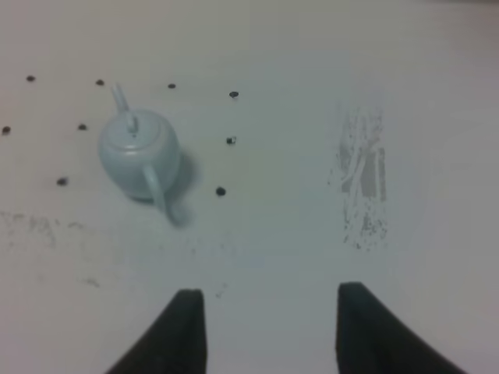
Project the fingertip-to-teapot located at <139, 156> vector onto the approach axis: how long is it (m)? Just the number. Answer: 0.279
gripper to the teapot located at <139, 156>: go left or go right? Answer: left
